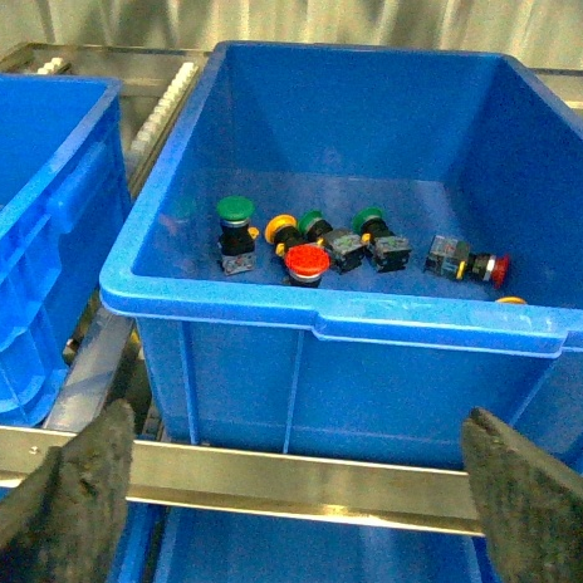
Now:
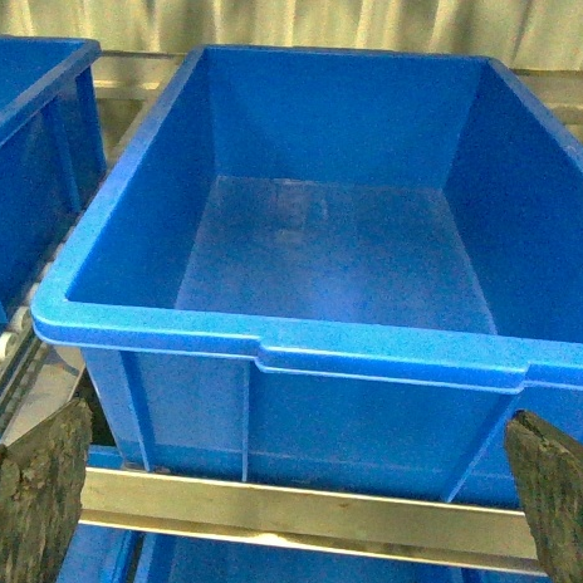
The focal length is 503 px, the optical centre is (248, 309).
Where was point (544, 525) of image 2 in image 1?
on the gripper
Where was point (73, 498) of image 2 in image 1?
on the gripper
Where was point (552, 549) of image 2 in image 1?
on the gripper
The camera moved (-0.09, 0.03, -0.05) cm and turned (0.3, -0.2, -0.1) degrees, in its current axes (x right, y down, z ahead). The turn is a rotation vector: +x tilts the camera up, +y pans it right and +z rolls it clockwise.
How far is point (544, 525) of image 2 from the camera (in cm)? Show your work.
Match in image 1: it moves with the camera, so can't triangulate
Estimated depth: about 8.8 cm
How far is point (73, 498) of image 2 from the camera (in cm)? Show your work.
Match in image 1: it moves with the camera, so can't triangulate
Estimated depth: about 9.2 cm
